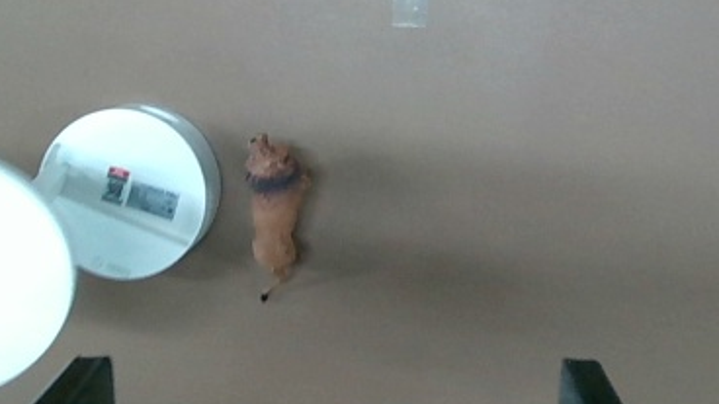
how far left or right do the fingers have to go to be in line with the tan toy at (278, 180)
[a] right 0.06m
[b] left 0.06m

[b]

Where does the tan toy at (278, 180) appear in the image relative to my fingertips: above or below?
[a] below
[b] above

[b]

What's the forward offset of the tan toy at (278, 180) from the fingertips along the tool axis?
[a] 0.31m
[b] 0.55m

[a]

